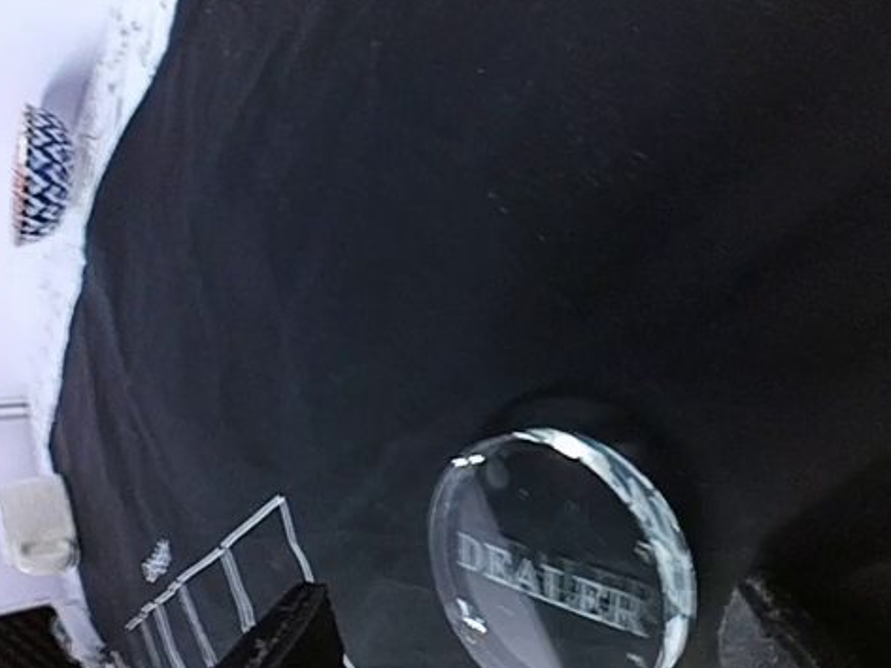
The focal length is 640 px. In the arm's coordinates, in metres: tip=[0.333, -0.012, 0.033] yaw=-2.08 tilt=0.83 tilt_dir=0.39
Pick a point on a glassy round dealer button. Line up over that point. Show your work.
Glassy round dealer button: pixel (563, 567)
Going straight down, the gripper lands at: (603, 574)
Offset right in the picture ≈ -0.010 m
Offset up in the picture ≈ -0.001 m
Picture right, in the arm's axes = (cos(yaw), sin(yaw)) = (cos(-2.08), sin(-2.08)) = (-0.487, -0.873)
Picture up, in the arm's axes = (-sin(yaw), cos(yaw)) = (0.873, -0.487)
Move = offset right · picture right + offset up · picture up = -0.010 · (-0.487, -0.873) + (-0.001) · (0.873, -0.487) = (0.004, 0.009) m
New position = tip + move = (0.333, -0.012) + (0.004, 0.009) = (0.337, -0.003) m
Length of the move = √(0.004² + 0.009²) = 0.010 m
Lined up before the move (within 0.02 m)? 0.010 < 0.02, so yes
